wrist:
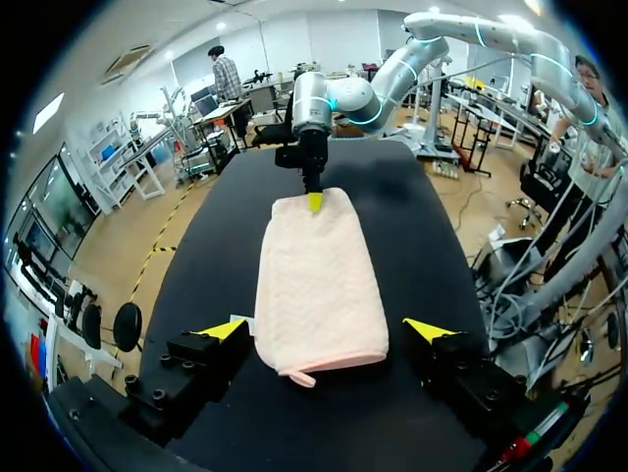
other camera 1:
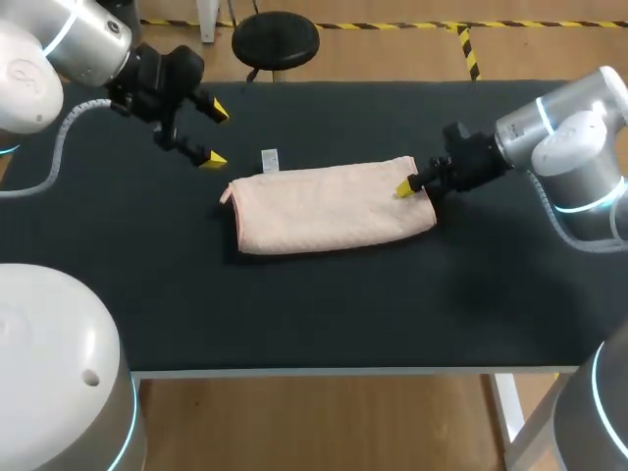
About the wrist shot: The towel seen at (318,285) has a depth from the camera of 0.33 m.
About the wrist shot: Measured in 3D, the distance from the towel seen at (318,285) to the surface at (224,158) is 2.37 m.
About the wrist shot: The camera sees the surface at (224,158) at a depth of 2.11 m.
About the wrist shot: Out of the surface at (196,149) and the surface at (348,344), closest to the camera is the surface at (348,344).
